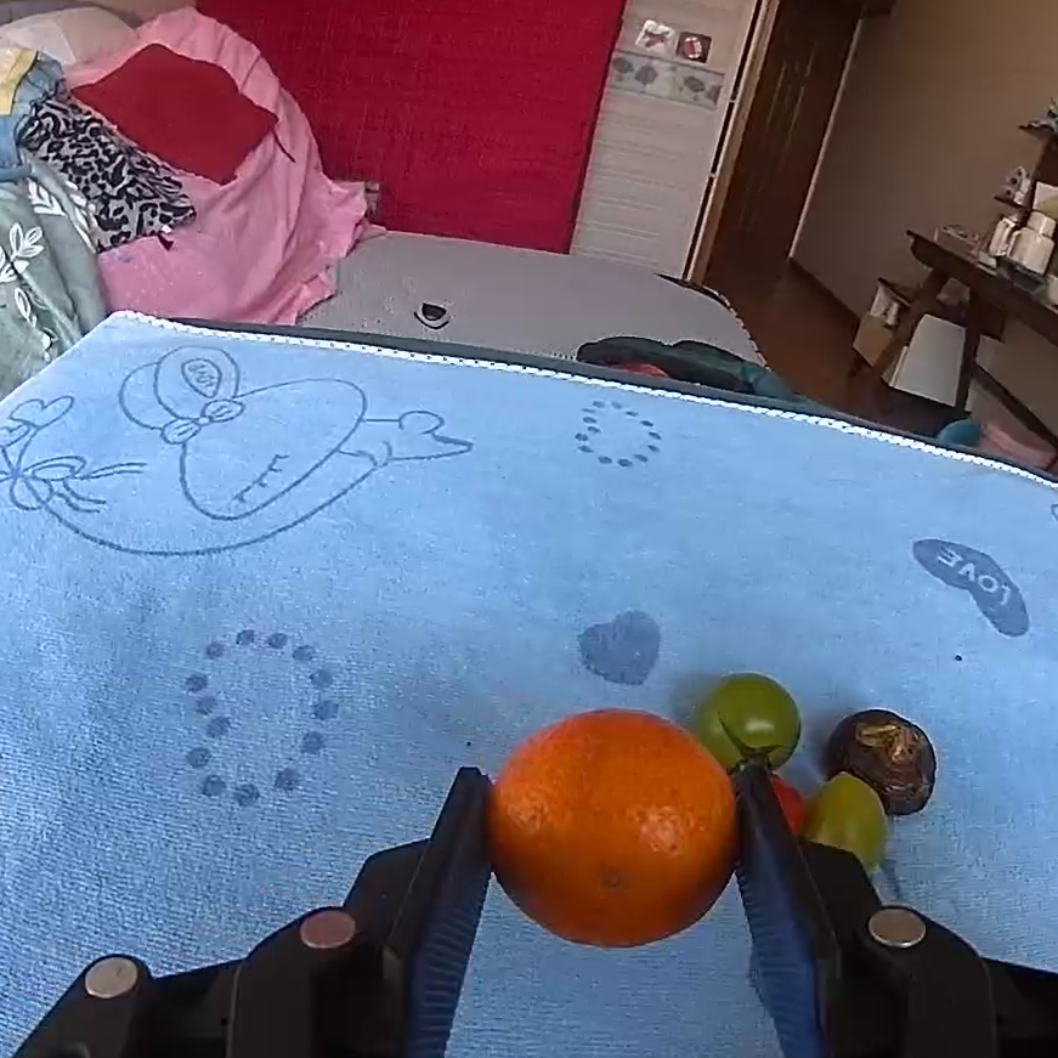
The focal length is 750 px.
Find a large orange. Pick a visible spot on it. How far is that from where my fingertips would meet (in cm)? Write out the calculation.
Where the fingertips would meet: at (611, 791), depth ≈ 13.1 cm
Large orange: at (609, 804), depth ≈ 10.2 cm
Forward = object depth - fingertip depth = 10.2 - 13.1 = -2.9 cm
Right of the fingertips ≈ 0.0 cm
Down from the fingertips ≈ -0.6 cm
Total distance = √(forward² + right² + down²) = √((-2.9)² + 0.0² + (-0.6)²) = 3.0 cm
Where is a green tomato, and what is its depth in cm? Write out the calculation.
Position in the image: (751, 717)
Edges: (715, 688), (786, 760)
Size in pixels = √((786 - 715)² + (760 - 688)²) = 101 px
Actual size ≈ 3.2 cm
Distance = focal length · actual size / size in pixels = 750 · 3.2 / 101 = 23.8 cm
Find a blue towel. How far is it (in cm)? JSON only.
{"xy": [191, 634], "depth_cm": 22.5}
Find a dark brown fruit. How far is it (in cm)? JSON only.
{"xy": [886, 750], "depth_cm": 23.8}
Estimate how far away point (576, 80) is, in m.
2.358
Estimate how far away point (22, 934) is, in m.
0.133
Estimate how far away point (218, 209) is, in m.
1.061
